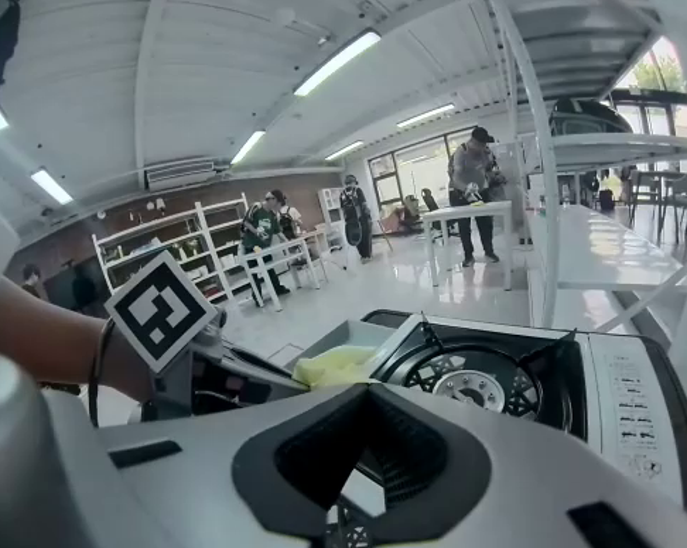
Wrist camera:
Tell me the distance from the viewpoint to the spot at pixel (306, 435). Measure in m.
0.06
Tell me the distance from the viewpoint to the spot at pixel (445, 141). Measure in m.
3.95
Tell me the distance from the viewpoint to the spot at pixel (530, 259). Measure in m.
1.76
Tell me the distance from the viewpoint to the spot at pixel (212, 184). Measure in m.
4.20
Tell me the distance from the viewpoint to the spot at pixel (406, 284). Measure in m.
2.42
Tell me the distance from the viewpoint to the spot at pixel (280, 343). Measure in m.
1.92
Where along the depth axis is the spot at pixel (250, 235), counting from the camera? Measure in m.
2.90
